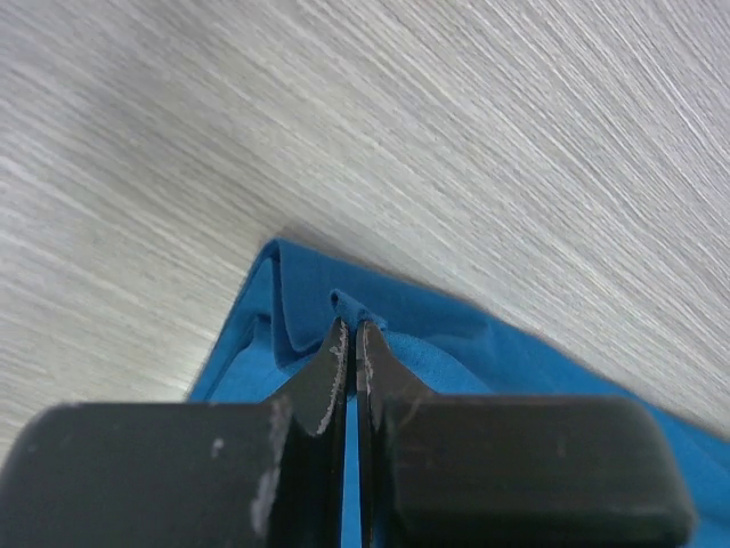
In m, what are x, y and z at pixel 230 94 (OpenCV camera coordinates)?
(-0.060, -0.081, 0.199)

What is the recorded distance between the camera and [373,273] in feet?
0.78

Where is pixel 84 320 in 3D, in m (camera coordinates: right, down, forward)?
(-0.129, 0.020, 0.203)

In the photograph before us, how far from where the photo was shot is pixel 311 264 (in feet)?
0.72

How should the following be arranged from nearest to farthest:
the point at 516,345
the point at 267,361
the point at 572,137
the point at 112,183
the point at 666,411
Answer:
the point at 112,183 → the point at 267,361 → the point at 572,137 → the point at 516,345 → the point at 666,411

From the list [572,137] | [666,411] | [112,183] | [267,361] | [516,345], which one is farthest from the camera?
[666,411]

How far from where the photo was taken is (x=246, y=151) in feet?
0.68

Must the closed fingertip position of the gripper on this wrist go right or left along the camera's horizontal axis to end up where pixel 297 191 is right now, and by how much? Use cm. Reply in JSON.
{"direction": "left", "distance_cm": 3.0}

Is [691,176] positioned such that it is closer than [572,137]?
No

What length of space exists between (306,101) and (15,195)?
0.425 ft

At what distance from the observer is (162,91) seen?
0.625 ft

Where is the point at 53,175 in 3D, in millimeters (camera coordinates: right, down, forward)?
(-131, -42, 186)

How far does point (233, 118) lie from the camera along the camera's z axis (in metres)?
0.20

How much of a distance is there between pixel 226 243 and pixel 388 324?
93 mm

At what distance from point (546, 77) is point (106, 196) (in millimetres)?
230

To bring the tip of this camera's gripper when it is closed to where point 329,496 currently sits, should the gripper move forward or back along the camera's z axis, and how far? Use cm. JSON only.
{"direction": "back", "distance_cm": 9.2}

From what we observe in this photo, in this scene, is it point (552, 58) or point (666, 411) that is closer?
point (552, 58)

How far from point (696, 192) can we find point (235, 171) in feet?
0.97

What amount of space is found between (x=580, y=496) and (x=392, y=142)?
0.699ft

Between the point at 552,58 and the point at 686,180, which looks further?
the point at 686,180

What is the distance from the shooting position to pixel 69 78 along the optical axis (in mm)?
179

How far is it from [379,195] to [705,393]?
0.32 m

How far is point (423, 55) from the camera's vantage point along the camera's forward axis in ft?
0.72

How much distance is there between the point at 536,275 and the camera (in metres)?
0.27

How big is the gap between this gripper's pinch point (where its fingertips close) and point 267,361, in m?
0.09

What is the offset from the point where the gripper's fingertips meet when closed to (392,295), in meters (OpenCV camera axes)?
(0.018, -0.008, 0.092)

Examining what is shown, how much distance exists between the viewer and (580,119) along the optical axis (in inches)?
10.08
